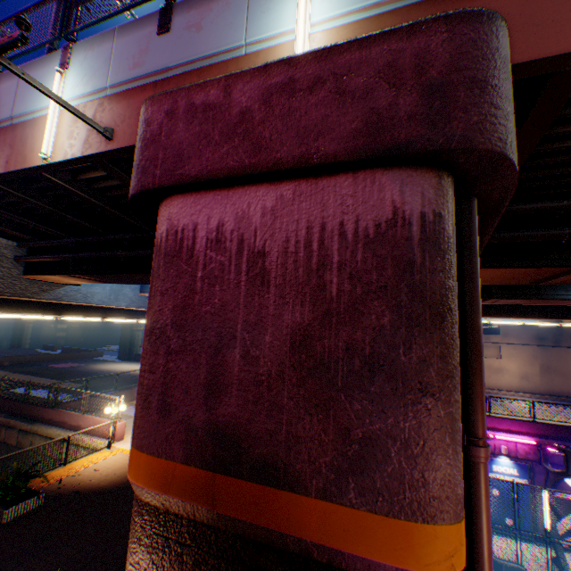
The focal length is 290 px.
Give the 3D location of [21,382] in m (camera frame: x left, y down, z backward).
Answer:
(23.85, 8.76, -25.83)

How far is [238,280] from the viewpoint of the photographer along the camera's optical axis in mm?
2873

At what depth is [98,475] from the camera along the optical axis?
450 inches

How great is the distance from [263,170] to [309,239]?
2.84 ft

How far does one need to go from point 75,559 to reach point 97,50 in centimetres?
1193

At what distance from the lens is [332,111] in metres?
2.71

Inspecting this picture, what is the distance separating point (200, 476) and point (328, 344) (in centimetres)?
176

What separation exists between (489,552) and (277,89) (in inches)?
181

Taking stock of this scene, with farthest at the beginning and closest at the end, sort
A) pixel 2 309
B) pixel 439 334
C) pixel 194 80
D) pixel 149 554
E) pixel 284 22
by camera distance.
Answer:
pixel 2 309 > pixel 194 80 > pixel 284 22 > pixel 149 554 > pixel 439 334

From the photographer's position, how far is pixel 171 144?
11.0 feet

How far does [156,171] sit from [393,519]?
160 inches

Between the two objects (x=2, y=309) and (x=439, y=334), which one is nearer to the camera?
(x=439, y=334)

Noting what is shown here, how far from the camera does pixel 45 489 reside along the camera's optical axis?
10.3 meters

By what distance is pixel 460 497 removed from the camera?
2172 millimetres

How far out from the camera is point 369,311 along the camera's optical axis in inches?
94.7

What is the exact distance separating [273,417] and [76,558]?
9.41m

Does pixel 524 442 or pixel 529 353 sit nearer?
pixel 524 442

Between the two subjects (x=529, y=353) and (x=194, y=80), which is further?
(x=529, y=353)

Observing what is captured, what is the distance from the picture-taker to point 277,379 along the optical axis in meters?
2.59

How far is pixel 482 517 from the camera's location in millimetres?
2348

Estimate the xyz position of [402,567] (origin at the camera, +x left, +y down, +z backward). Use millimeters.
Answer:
(-854, 2055, -2078)

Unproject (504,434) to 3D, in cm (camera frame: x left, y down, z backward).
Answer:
(-1447, 981, -1886)

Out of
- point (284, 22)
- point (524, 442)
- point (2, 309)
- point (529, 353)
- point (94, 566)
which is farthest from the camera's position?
point (529, 353)
